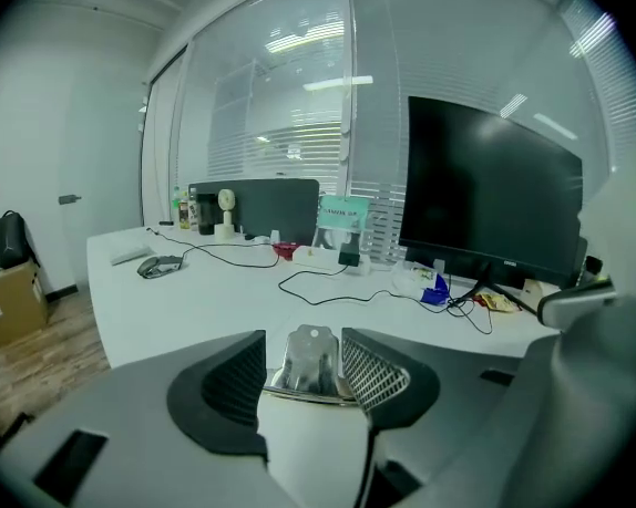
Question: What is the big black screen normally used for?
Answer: Displaying a computer's output

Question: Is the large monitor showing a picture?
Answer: No, its screen is dark.

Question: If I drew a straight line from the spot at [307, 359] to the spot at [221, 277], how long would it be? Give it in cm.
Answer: 30.6 cm.

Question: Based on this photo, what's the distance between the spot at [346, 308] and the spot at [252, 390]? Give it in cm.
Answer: 24.3 cm.

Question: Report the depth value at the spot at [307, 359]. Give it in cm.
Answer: 12.5 cm.

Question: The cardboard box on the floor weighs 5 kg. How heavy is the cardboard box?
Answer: 5 kg

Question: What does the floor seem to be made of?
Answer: Wood or wood-look planks

